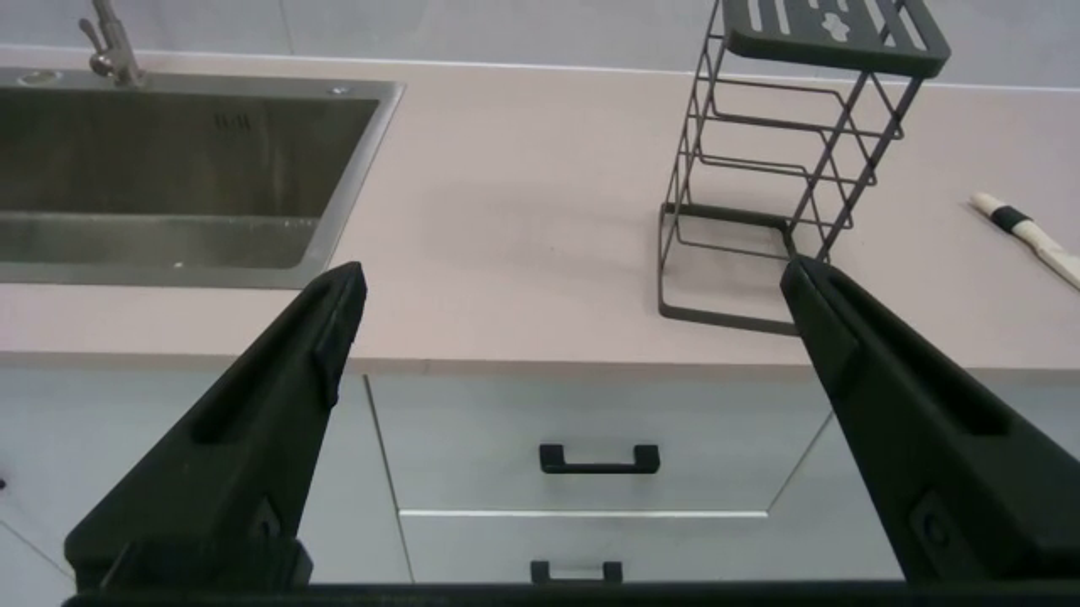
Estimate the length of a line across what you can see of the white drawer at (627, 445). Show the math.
Actual span ≈ 35.8 cm
Edges: (383, 442), (808, 448)
Apparent span = √((808 - 383)² + (448 - 442)²) = 425 px
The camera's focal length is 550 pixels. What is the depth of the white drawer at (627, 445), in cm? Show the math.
Distance = focal length × actual span / apparent span = 550 × 35.8 / 425 = 46.3 cm
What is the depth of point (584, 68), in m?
0.792
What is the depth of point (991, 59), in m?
0.830
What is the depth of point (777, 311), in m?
0.410
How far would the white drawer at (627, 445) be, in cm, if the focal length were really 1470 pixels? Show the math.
Distance = focal length × actual span / apparent span = 1470 × 35.8 / 425 = 123.8 cm
